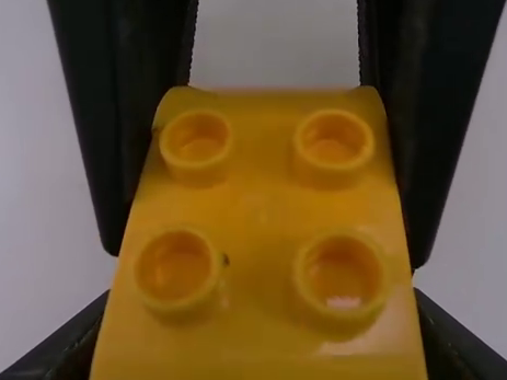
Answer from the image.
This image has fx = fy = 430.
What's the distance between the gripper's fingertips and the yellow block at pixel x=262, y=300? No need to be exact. 5 centimetres
